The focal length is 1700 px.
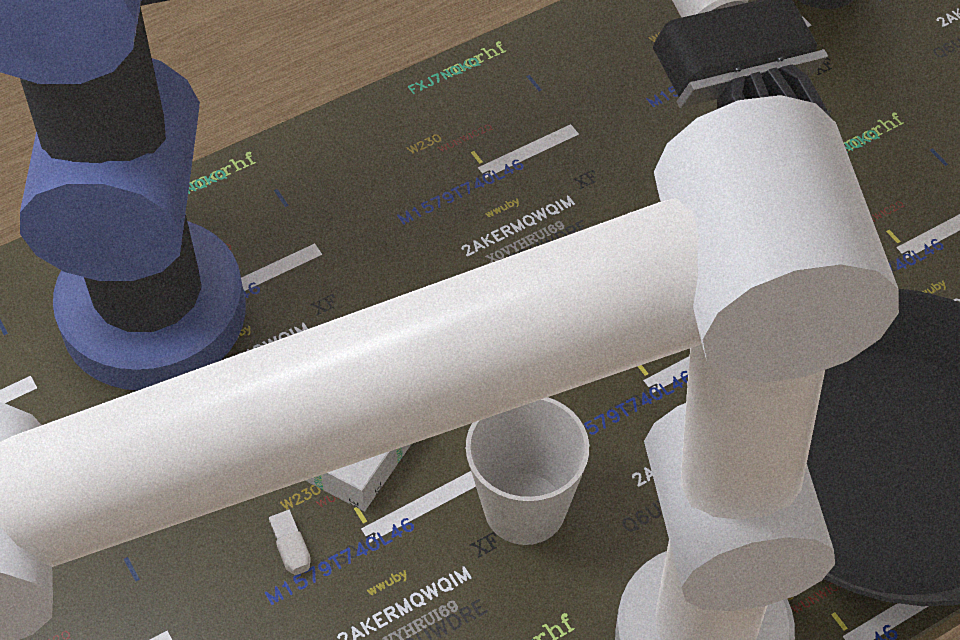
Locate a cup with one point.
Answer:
(527, 468)

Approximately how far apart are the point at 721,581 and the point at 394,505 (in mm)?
302

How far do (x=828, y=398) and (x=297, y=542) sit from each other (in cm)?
37.6

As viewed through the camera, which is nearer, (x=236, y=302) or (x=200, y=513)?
(x=200, y=513)

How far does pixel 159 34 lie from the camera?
2.678m

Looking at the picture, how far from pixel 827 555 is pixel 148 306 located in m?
0.497

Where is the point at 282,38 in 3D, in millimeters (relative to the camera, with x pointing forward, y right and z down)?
(2672, -310, -442)

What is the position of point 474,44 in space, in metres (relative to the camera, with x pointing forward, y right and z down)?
(1.368, -0.004, -0.222)

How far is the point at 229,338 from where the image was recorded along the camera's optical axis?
1.188 m

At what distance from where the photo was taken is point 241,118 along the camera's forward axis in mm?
2578

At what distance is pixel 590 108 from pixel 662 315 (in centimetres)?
64.5

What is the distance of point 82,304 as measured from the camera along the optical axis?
1181 millimetres

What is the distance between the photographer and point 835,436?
1.155 metres

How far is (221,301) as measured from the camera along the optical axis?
118.2cm

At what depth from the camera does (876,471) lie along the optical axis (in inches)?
44.86

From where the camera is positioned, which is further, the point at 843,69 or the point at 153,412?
the point at 843,69

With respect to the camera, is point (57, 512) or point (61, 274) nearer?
point (57, 512)

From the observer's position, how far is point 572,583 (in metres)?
1.098
